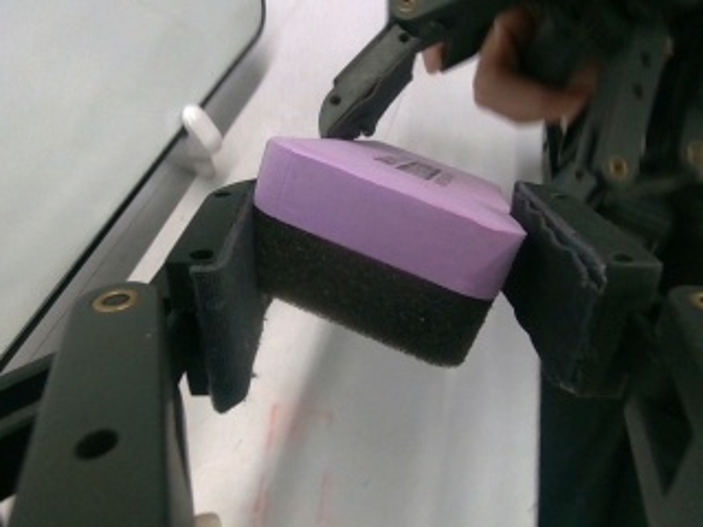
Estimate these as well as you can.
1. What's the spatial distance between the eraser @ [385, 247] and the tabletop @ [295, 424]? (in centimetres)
11.6 cm
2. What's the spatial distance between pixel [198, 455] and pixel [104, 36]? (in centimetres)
15.8 cm
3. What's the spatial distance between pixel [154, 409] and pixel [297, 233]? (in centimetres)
4.9 cm
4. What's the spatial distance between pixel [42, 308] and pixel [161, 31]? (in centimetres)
12.5 cm
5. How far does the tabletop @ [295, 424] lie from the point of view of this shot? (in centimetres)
18.3 cm
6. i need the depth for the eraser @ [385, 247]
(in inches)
3.6 in
